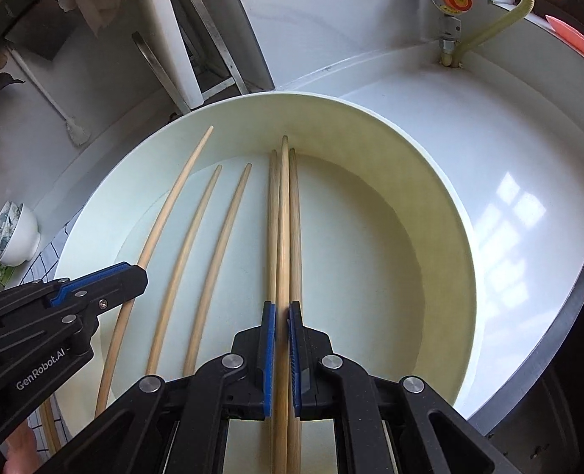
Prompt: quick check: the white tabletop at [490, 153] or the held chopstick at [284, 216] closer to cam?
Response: held chopstick

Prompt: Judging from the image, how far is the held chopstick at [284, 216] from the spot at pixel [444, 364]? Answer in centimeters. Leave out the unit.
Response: 12.6

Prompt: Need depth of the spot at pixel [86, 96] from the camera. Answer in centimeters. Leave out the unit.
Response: 30.7

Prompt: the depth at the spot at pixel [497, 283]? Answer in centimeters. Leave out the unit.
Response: 14.8

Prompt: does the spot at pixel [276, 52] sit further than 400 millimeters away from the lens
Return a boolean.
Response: false

